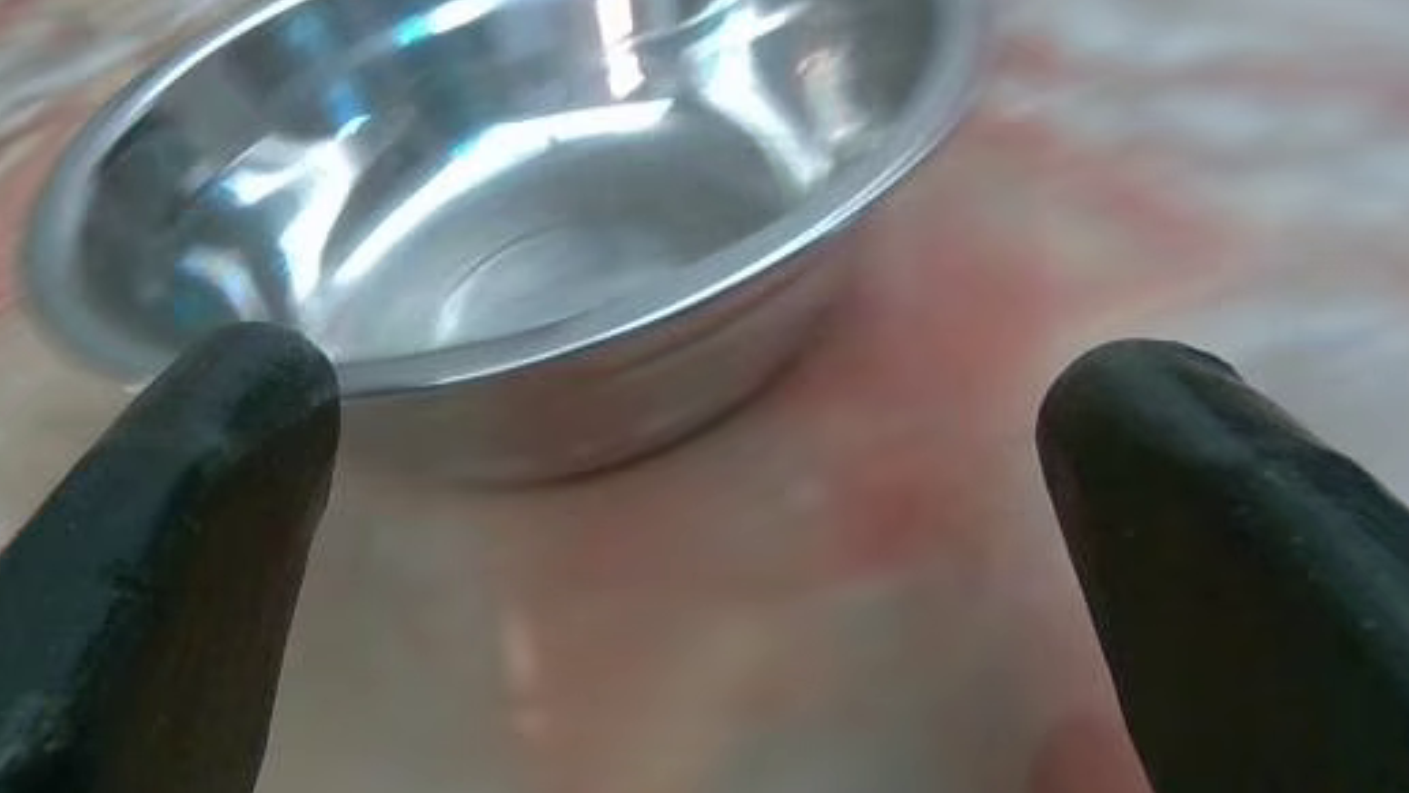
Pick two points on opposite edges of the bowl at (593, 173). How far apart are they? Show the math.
Real size ≈ 12.7 cm
Edges: (81, 355), (978, 37)
Apparent size = √((978 - 81)² + (355 - 37)²) = 952 px
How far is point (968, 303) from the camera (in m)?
0.154
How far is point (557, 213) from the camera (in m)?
0.187
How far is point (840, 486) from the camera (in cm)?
13.6
